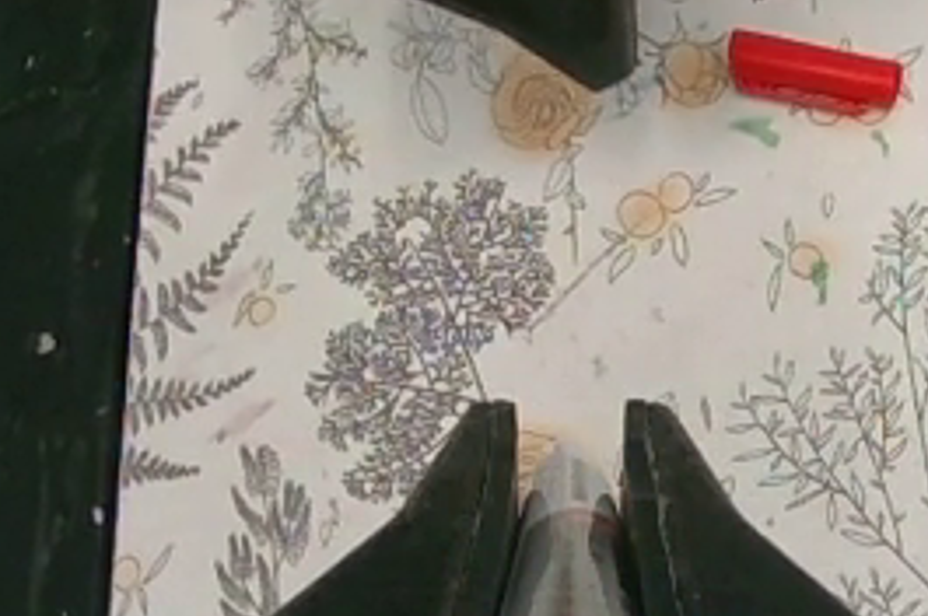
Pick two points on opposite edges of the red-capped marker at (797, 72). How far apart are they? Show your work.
True size ≈ 4.1 cm
Edge pixels: (729, 59), (897, 92)
Apparent size = √((897 − 729)² + (92 − 59)²) = 171 px
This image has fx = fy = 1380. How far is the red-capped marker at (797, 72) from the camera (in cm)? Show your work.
Distance from the camera = focal length × true size / apparent size = 1380 × 4.1 / 171 = 33.1 cm
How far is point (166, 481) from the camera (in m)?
0.35
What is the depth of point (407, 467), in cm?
33.2
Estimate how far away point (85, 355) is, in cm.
36.8
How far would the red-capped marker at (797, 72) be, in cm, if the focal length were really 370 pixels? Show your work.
Distance from the camera = focal length × true size / apparent size = 370 × 4.1 / 171 = 8.9 cm
